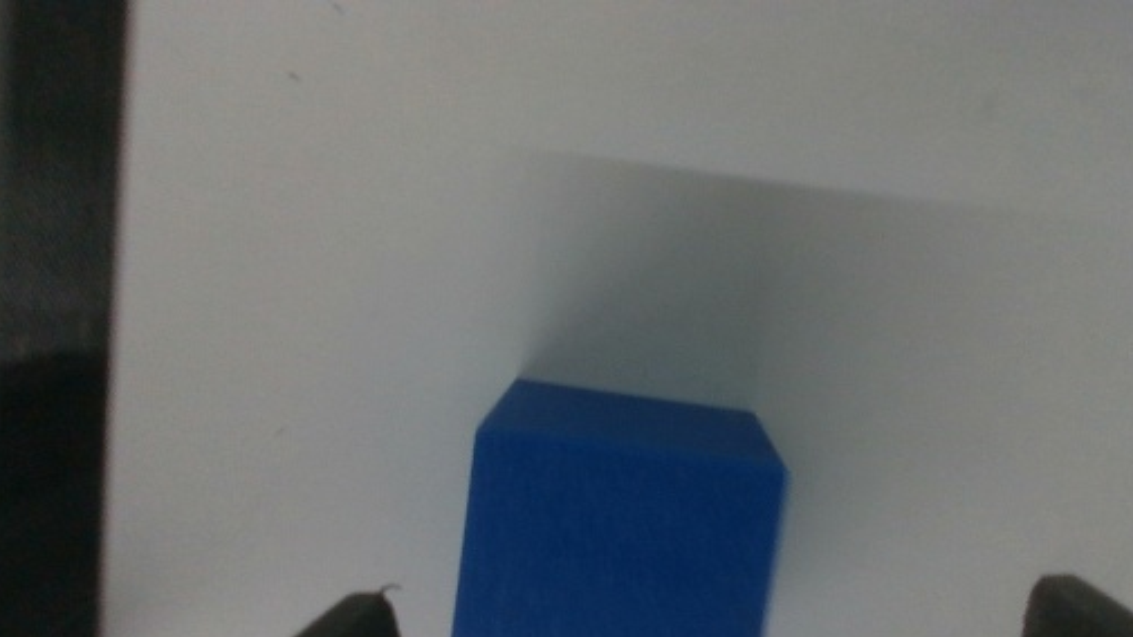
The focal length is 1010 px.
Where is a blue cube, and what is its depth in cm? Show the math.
Position in the image: (620, 570)
Edges: (464, 542), (773, 581)
Apparent span = √((773 - 464)² + (581 - 542)²) = 311 px
Actual span ≈ 5.2 cm
Depth = focal length × actual span / apparent span = 1010 × 5.2 / 311 = 16.9 cm
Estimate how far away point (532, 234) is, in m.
0.200
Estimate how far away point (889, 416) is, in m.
0.210
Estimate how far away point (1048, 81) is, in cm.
20.1
